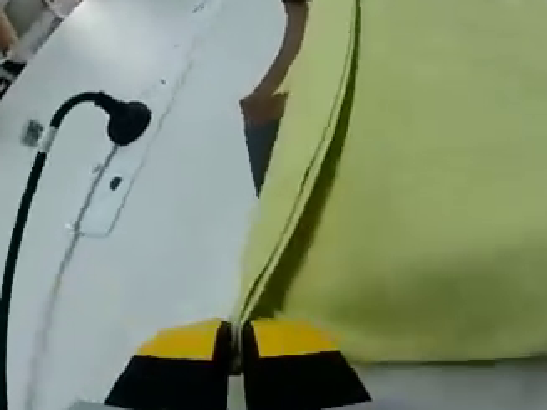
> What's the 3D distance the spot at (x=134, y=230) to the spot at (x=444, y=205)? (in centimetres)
Around 16.5 centimetres.
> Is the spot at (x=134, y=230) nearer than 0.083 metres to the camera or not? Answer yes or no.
No.
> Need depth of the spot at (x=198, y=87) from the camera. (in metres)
It's 0.245 metres away.
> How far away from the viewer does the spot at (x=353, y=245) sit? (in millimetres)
I'd say 132 millimetres.
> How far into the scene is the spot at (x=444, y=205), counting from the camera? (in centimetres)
About 12.4 centimetres from the camera.
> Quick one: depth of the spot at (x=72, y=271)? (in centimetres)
Estimated at 20.0 centimetres.
